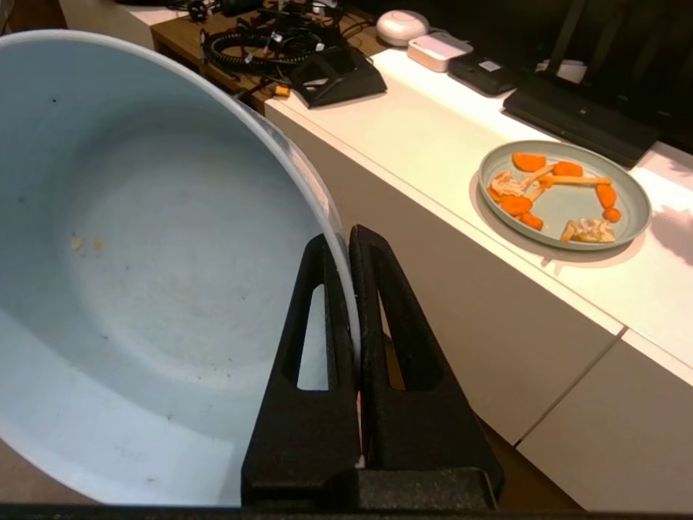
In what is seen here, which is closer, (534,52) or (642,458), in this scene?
(642,458)

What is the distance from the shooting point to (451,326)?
0.669 metres

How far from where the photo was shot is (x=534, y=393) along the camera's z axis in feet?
1.997

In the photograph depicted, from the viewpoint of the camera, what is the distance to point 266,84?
2.515ft

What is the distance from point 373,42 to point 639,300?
2.125 ft

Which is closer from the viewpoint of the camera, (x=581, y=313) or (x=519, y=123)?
(x=581, y=313)

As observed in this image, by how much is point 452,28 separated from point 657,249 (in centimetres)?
57.3

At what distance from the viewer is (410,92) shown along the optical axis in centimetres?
77.3

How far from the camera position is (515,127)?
721 mm

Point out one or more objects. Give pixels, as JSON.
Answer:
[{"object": "dish", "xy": [82, 274]}]

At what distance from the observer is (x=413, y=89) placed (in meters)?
0.780

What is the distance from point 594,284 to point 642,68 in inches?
14.62

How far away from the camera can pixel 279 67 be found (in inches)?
30.62

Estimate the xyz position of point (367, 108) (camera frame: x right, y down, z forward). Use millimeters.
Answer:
(30, -234, 734)

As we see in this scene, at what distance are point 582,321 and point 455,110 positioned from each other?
0.390 m

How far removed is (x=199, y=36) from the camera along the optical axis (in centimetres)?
89.4

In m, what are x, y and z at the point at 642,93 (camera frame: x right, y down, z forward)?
(0.431, -0.244, 0.723)
